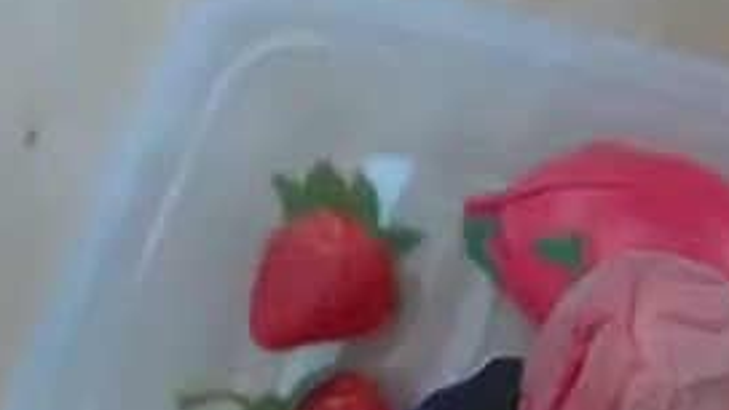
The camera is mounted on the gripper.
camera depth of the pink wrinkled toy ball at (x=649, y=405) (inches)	2.7
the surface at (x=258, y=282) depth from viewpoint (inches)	8.0
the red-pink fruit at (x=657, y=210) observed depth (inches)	6.4
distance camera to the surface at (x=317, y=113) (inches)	9.5
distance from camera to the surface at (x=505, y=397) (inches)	3.6
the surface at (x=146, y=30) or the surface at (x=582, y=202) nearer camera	surface at (x=582, y=202)
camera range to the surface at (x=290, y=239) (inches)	8.0
